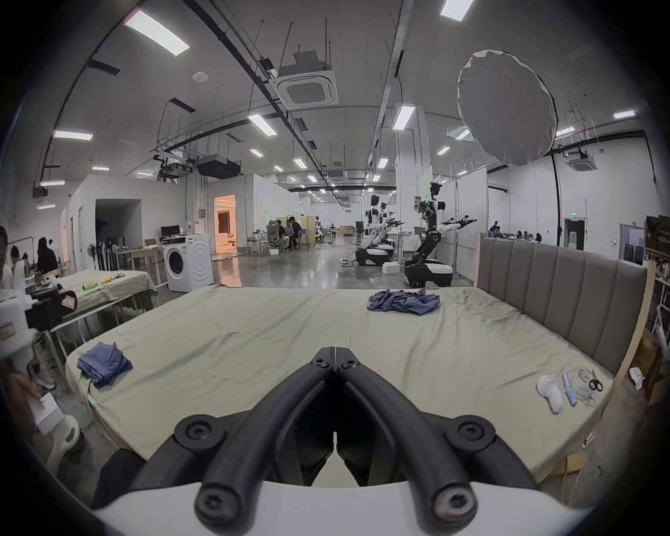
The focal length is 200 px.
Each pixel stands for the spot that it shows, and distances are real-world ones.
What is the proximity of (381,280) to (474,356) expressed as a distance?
2.777 m

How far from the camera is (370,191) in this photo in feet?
25.844

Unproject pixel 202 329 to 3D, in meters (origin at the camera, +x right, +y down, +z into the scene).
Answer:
(-0.530, 0.244, 0.657)

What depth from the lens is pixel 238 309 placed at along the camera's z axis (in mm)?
893

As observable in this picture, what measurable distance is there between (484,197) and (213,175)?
326.31 inches

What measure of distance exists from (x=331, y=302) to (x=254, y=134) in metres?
7.957

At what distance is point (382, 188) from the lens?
7.509m

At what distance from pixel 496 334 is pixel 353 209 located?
308.89 inches

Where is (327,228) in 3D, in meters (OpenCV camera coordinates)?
(-0.327, -1.651, 7.991)

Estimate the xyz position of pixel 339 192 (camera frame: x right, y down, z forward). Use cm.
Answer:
(17.4, -316.9, 785.6)

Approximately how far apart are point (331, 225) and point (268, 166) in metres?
3.882

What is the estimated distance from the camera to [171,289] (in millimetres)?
2421

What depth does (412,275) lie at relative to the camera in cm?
262.6

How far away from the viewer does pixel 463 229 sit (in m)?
2.910

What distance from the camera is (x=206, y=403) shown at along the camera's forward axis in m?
0.321

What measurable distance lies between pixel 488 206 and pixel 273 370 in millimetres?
3071

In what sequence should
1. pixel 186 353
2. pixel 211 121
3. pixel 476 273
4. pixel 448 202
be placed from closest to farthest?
pixel 186 353 → pixel 476 273 → pixel 448 202 → pixel 211 121

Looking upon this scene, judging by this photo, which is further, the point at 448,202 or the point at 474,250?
the point at 448,202

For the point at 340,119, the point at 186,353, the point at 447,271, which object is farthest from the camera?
the point at 340,119

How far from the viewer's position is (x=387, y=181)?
7.719m

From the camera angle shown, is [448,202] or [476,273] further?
[448,202]

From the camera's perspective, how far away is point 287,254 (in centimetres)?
649.3

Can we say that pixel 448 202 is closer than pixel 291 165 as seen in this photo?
Yes
